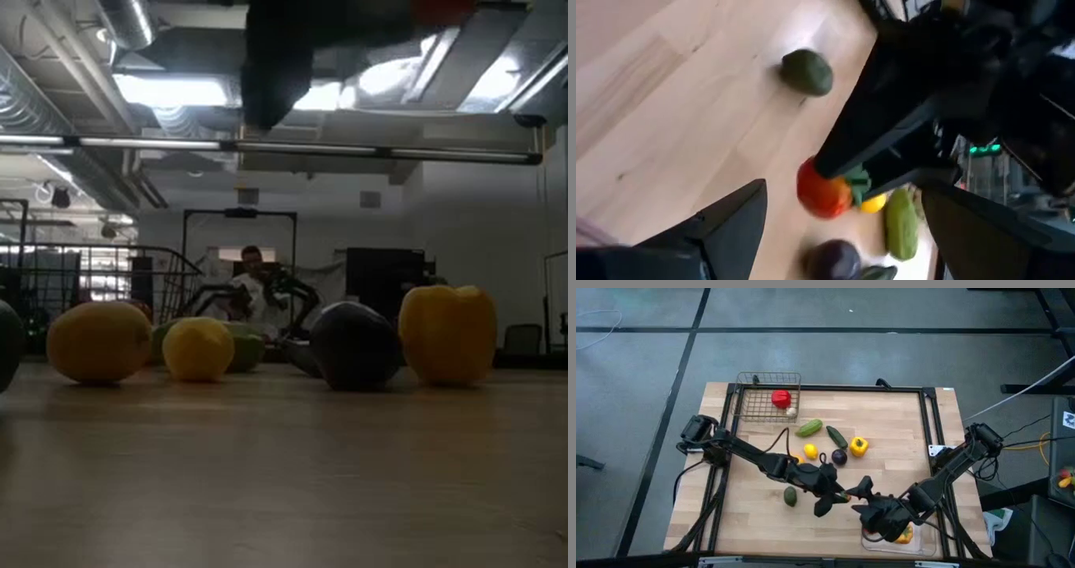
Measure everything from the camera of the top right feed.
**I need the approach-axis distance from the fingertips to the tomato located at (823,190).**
0.008 meters

